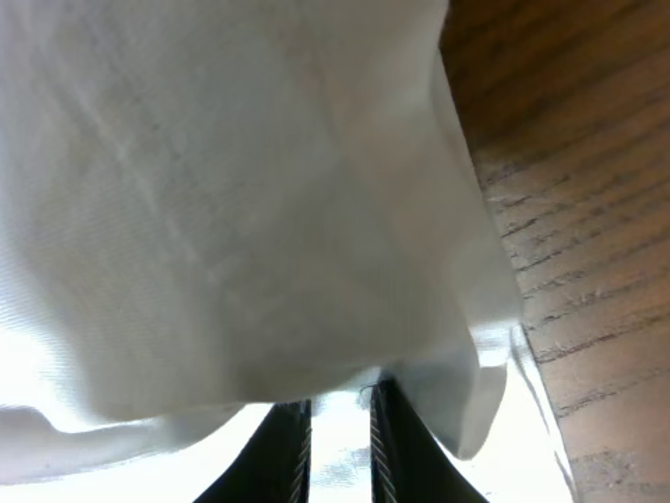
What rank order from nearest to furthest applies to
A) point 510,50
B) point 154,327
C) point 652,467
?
point 510,50 < point 154,327 < point 652,467

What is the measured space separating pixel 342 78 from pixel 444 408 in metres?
0.07

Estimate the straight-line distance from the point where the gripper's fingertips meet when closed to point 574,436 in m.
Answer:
0.05

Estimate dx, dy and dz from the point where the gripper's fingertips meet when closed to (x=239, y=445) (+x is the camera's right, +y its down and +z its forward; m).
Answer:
(-0.024, 0.012, 0.014)

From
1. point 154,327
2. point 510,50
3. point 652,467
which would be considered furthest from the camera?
point 652,467

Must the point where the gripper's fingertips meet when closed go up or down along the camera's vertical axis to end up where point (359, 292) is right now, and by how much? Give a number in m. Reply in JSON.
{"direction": "up", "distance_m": 0.027}

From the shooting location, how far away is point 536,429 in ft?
0.33

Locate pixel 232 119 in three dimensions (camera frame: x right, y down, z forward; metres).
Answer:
(-0.015, -0.019, 0.066)

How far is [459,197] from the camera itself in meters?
0.07

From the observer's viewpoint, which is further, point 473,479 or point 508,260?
point 473,479

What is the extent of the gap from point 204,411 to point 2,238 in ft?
0.17

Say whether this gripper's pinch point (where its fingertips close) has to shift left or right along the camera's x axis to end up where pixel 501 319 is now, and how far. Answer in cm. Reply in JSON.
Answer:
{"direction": "right", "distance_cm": 3.1}

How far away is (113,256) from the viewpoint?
78mm

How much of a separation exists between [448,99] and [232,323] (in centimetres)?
5.3

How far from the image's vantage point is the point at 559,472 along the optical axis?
0.11m

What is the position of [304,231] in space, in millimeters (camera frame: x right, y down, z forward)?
(-5, -3, 75)

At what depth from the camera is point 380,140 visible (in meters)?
0.07

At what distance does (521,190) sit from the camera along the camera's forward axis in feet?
0.23

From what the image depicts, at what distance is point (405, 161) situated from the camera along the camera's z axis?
6.9 centimetres

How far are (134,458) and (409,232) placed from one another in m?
0.09

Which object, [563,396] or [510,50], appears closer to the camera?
[510,50]

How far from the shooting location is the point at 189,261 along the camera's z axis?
0.257 feet

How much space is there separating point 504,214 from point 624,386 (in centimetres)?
5.0

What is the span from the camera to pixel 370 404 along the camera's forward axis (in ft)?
0.32

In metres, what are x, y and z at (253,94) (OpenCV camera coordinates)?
(-0.012, -0.022, 0.064)

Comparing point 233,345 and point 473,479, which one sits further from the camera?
point 473,479
